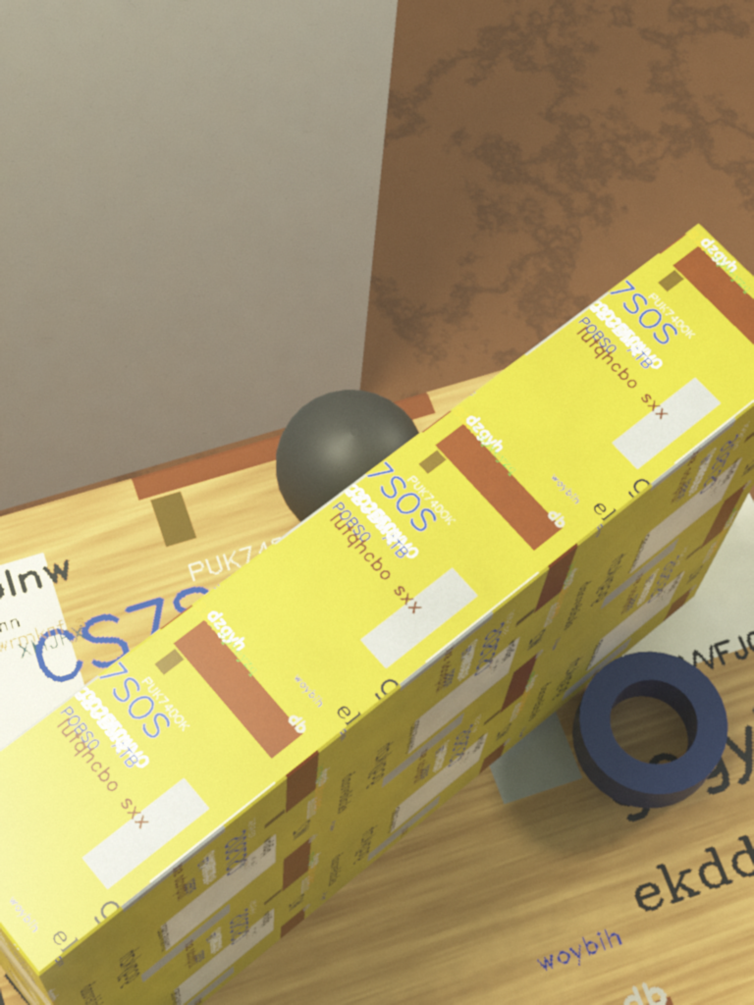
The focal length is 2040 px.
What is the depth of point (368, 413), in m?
0.744
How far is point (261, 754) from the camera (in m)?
0.538
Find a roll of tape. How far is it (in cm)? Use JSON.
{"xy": [670, 689], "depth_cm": 75.0}
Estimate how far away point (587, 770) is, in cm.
74.5
